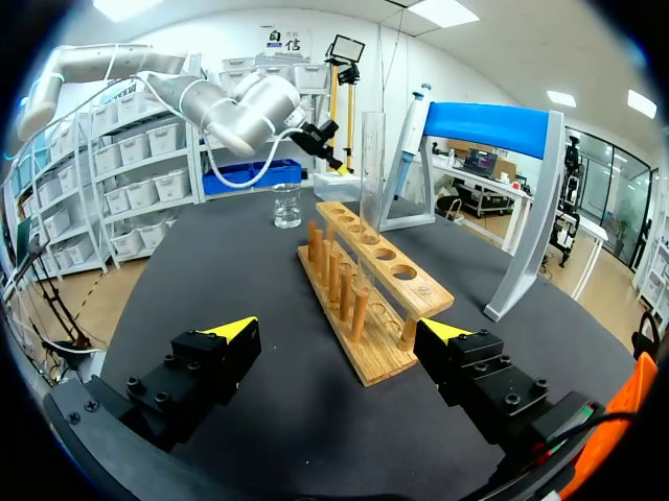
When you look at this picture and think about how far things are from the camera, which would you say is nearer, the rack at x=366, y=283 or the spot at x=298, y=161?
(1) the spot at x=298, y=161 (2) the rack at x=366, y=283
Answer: (2) the rack at x=366, y=283
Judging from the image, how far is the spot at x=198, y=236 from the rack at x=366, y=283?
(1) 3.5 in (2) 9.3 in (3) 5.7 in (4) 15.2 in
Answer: (4) 15.2 in
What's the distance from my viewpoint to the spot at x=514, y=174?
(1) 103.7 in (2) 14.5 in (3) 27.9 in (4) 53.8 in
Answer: (1) 103.7 in
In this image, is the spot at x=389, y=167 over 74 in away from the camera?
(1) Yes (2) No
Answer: (1) Yes
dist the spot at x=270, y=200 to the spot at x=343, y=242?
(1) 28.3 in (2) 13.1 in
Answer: (2) 13.1 in
